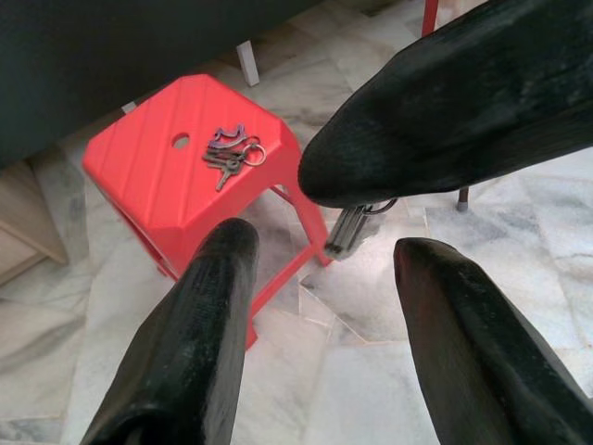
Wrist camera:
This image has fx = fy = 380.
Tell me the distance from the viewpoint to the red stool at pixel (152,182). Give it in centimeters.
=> I'd estimate 57 centimetres.
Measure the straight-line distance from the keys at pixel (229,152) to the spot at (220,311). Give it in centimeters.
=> Straight line: 53 centimetres.
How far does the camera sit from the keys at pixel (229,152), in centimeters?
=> Around 57 centimetres.
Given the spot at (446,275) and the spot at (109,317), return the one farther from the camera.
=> That's the spot at (109,317).
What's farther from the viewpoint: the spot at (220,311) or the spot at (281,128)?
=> The spot at (281,128) is further.
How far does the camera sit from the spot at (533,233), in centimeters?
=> It's about 92 centimetres away.
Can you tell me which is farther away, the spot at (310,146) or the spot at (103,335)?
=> The spot at (103,335) is deeper.
